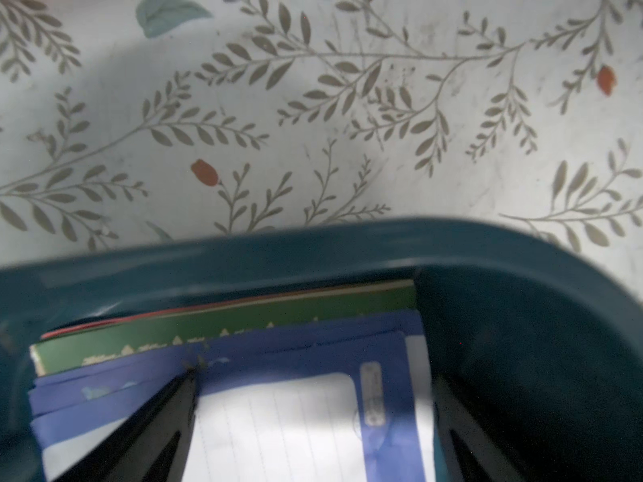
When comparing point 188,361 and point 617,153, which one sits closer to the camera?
point 188,361

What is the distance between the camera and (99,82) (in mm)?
86

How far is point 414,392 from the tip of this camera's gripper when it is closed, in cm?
3.2

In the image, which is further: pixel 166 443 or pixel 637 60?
pixel 637 60

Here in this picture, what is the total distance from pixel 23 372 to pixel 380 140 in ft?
0.461

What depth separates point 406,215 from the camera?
10.3 centimetres

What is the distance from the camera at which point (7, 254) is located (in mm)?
89

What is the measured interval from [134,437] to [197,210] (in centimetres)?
6.1

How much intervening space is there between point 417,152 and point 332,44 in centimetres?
4.6

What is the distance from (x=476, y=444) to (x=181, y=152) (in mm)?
124

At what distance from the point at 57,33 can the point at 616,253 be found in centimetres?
22.0

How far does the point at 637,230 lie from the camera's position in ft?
0.376

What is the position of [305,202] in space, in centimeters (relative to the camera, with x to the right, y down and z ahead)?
(-0.6, -1.3, 9.8)

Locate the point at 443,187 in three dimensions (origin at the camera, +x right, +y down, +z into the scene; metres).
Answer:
(0.046, -0.019, 0.103)

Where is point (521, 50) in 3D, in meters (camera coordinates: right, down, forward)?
(0.074, -0.066, 0.100)

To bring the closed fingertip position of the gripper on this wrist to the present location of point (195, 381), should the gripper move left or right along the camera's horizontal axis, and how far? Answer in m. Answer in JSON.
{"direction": "left", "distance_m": 0.041}

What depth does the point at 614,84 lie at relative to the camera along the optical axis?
0.106m

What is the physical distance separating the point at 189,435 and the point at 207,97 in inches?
4.11

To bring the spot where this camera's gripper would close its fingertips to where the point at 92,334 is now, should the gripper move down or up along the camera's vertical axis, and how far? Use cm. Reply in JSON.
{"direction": "up", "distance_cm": 2.1}

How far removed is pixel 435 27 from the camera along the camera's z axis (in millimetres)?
96

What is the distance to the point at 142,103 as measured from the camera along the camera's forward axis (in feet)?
0.289

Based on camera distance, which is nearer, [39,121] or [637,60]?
[39,121]

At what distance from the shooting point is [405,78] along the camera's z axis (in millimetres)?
97

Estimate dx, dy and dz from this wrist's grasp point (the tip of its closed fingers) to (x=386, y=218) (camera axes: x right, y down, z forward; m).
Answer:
(0.025, -0.057, 0.006)

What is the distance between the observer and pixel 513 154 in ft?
0.343
